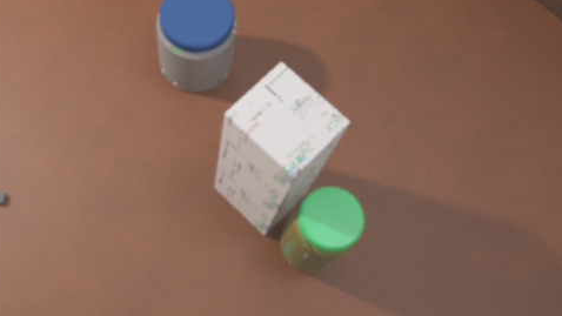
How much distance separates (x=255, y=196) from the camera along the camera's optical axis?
0.596m

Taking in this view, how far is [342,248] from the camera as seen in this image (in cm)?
56.3

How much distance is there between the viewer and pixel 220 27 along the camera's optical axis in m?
0.635

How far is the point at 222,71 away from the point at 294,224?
0.682ft

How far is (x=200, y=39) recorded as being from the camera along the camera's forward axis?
62.7 cm

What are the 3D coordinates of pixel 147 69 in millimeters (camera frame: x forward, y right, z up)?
(720, -154, 102)

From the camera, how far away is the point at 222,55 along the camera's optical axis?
0.659 meters

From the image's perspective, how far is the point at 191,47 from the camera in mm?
626

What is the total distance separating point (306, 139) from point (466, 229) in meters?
0.289

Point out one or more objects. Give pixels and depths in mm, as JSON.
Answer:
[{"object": "box", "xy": [275, 146], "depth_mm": 493}, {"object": "jar", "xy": [195, 37], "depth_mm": 627}]

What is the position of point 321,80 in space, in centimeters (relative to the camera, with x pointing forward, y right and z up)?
(74.6, 4.6, 9.0)

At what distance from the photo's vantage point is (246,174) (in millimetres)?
568

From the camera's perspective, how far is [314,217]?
566 mm

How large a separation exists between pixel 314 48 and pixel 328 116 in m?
0.269
